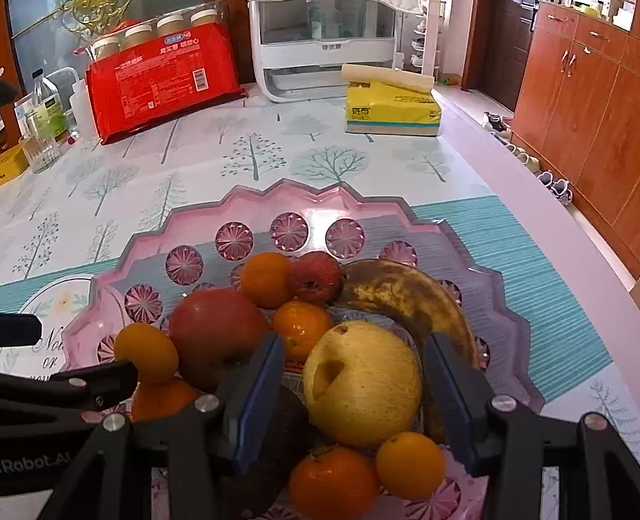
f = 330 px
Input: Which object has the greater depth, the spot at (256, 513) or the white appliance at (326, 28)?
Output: The white appliance at (326, 28)
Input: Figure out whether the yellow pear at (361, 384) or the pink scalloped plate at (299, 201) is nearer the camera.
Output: The yellow pear
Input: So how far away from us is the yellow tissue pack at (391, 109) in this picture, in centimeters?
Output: 40.6cm
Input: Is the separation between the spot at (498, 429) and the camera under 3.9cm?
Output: Nope
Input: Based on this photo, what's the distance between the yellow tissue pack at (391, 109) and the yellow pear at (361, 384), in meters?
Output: 0.379m
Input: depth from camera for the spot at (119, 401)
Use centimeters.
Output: 10.9cm
